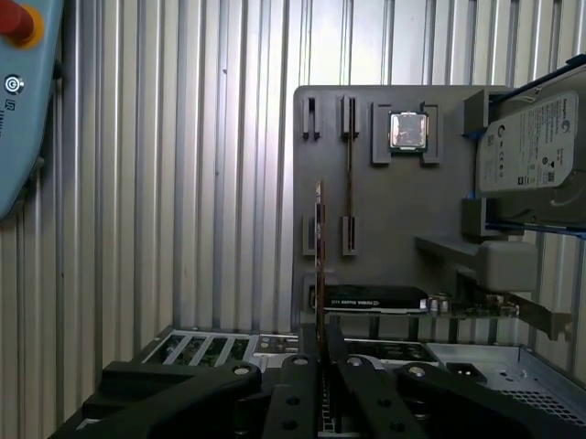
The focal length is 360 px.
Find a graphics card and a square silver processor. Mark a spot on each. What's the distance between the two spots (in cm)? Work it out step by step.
Graphics card: at (375, 298), depth ≈ 27.7 cm
Square silver processor: at (407, 131), depth ≈ 32.6 cm
Offset across the image ≈ 14.7 cm
Depth offset = 32.6 − 27.7 = 4.9 cm
Distance = √(offset across the image² + depth offset²) = √(14.7² + 4.9²) = 15.5 cm
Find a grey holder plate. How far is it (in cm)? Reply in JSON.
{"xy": [385, 257], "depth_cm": 34.5}
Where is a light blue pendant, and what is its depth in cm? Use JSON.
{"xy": [23, 110], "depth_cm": 30.8}
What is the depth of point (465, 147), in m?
0.338
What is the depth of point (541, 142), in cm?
24.8
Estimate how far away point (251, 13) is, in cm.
34.0
